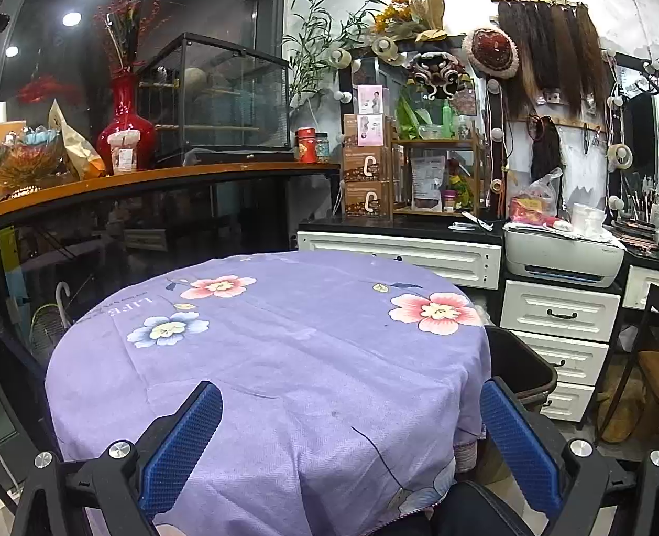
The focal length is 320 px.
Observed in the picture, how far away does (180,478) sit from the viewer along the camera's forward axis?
7.6 cm

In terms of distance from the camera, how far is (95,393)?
11.59 inches

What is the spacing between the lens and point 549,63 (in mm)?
891

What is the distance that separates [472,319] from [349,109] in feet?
4.332

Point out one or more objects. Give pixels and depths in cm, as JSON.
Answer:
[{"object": "round counter", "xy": [266, 347], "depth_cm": 40.4}]

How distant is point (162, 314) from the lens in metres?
0.527

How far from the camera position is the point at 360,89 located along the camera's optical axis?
1.349 m

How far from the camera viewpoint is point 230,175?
1.061 metres

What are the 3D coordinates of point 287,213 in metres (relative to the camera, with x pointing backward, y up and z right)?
(-1.839, 0.318, -0.242)

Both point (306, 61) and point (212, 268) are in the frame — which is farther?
point (306, 61)

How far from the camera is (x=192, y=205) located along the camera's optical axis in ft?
6.538

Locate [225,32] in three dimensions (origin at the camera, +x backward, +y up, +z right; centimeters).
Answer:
(-146.1, 140.7, -64.1)

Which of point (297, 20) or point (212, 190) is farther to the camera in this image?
point (212, 190)

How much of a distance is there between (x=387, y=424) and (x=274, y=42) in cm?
196.8

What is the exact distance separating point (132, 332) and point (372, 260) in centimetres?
56.9

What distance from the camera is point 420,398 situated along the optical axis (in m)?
0.288

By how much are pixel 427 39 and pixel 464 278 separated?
98.2 cm

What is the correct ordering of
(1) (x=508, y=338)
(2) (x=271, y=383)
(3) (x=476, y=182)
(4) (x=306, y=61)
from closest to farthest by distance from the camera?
(2) (x=271, y=383) < (1) (x=508, y=338) < (3) (x=476, y=182) < (4) (x=306, y=61)
